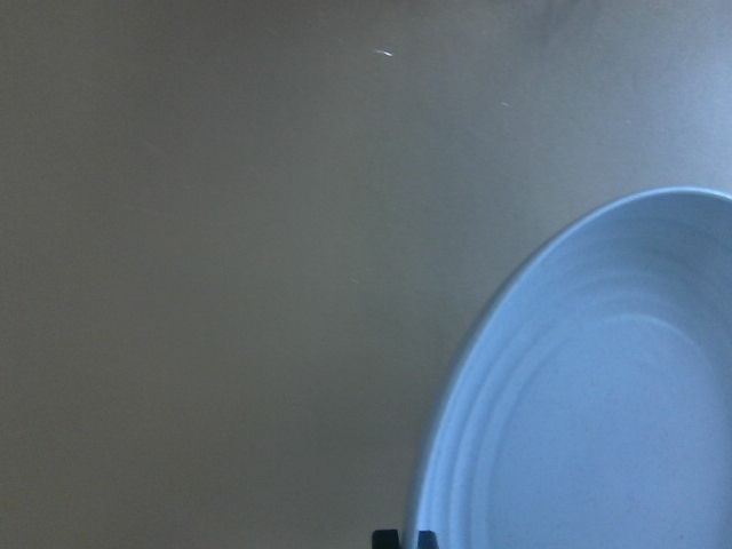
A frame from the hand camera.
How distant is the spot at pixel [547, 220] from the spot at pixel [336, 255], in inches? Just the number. 5.1
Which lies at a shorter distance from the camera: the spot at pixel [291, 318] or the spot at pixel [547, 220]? spot at pixel [291, 318]
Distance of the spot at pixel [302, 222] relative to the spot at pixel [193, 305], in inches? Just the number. 2.5
